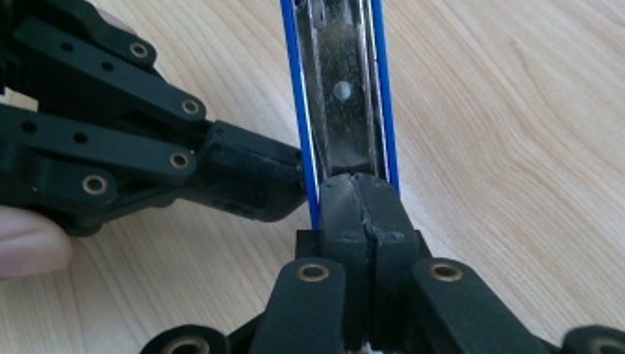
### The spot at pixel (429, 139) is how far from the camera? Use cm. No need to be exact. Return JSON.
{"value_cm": 18}

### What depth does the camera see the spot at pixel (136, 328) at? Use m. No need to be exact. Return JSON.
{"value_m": 0.15}

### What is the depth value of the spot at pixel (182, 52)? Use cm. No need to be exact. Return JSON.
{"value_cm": 21}

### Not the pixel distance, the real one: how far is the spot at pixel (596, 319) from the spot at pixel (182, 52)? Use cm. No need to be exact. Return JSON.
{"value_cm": 22}

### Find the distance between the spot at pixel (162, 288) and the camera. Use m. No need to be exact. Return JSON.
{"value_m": 0.16}

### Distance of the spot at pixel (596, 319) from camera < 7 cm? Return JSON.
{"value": false}

